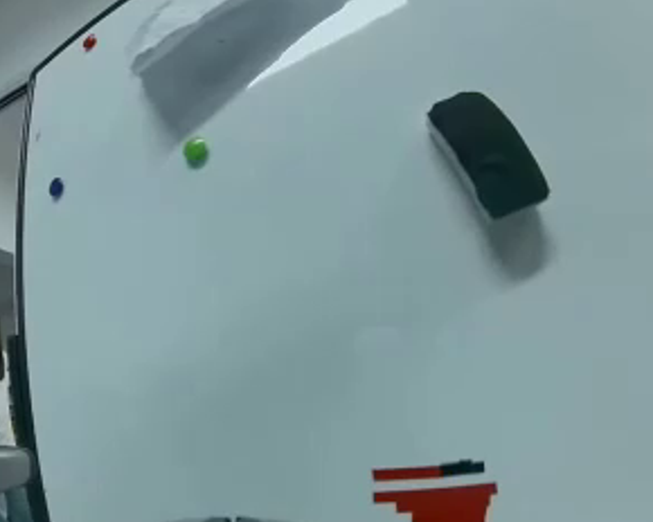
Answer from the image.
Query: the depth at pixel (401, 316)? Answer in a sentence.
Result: The range from the camera to pixel (401, 316) is 293 mm.
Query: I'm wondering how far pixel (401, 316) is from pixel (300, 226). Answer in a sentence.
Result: The vector from pixel (300, 226) to pixel (401, 316) has a length of 125 mm.
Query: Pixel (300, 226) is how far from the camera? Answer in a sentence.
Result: By my estimate, pixel (300, 226) is 332 mm from the camera.
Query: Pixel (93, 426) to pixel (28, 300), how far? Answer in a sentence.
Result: Taking depth into account, pixel (93, 426) and pixel (28, 300) are 244 mm apart.
